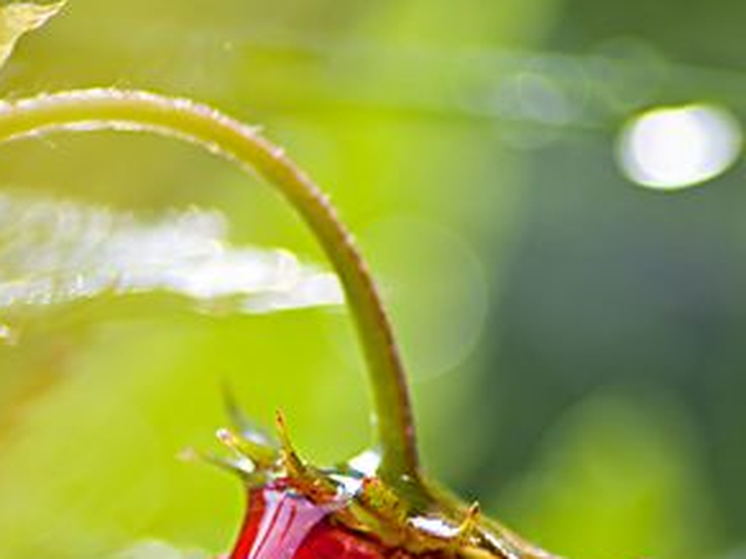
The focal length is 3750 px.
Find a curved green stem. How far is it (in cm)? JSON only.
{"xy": [272, 172], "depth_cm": 10.0}
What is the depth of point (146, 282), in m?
0.11
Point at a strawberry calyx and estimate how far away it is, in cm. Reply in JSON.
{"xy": [404, 509], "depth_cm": 10.5}
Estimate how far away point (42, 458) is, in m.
0.14
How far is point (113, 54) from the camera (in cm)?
13.9
